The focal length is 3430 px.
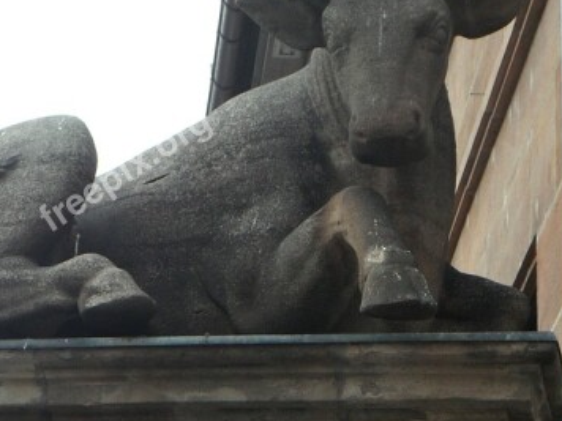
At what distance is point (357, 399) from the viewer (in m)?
12.8

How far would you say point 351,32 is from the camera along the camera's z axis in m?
13.5

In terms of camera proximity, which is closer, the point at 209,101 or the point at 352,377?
the point at 352,377

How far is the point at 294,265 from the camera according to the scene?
13445mm

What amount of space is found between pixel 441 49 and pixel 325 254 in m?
0.93

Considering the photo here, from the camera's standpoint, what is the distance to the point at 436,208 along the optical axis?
13.7m

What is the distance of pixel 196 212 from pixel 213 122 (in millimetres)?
439

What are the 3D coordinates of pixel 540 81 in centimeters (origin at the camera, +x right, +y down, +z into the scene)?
(134, -67, 1782)

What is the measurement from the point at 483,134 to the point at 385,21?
251 inches

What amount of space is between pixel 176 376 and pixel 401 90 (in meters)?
1.45

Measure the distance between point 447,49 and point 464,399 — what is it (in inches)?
61.0

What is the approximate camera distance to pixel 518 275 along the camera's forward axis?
729 inches

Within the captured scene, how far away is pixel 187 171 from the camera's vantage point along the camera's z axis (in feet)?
45.7

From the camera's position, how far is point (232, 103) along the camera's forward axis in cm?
1417

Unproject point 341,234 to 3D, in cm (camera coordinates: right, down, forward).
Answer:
(24, 9, 1335)

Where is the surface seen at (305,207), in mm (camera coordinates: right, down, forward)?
(98, -13, 13745)

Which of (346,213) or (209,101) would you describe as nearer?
(346,213)

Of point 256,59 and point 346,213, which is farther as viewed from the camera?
point 256,59

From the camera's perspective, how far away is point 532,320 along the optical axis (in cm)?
1813

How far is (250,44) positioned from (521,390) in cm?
1696

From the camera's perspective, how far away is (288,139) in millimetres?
13791
